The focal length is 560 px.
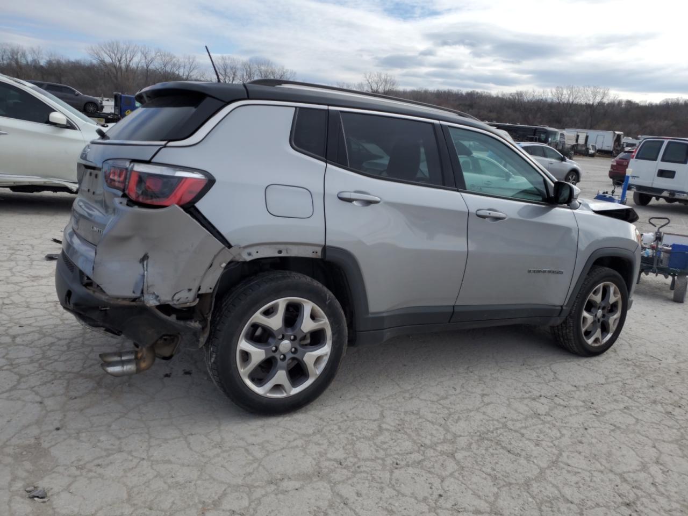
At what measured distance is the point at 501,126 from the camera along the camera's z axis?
40375mm

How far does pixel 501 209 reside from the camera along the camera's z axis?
386cm

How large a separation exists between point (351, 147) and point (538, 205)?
1.59 metres

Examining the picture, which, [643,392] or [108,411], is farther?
[643,392]

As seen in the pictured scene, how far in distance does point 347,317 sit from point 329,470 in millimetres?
993

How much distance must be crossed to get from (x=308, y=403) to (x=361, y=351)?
1.13m

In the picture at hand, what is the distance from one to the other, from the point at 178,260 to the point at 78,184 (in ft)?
4.05

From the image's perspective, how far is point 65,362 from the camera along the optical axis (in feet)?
12.4

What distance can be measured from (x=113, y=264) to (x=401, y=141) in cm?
190

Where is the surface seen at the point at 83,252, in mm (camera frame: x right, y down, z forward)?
(-1431, -28, 3053)

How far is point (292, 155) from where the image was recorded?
3131 millimetres

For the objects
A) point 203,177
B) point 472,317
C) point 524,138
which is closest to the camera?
point 203,177

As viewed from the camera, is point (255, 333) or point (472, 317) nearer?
point (255, 333)

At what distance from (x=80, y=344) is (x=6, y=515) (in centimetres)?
186

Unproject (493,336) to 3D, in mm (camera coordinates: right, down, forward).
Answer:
(1350, 705, 5008)

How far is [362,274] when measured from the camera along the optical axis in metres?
3.33

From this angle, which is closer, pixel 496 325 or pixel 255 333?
pixel 255 333

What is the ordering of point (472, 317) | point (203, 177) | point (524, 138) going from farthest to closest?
point (524, 138) → point (472, 317) → point (203, 177)

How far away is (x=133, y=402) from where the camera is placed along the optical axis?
3.36 metres

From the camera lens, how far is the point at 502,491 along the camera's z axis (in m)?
2.77

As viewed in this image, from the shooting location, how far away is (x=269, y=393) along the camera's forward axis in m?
3.21

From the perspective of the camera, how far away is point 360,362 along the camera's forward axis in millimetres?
4230

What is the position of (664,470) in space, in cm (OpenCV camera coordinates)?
(177, 118, 307)
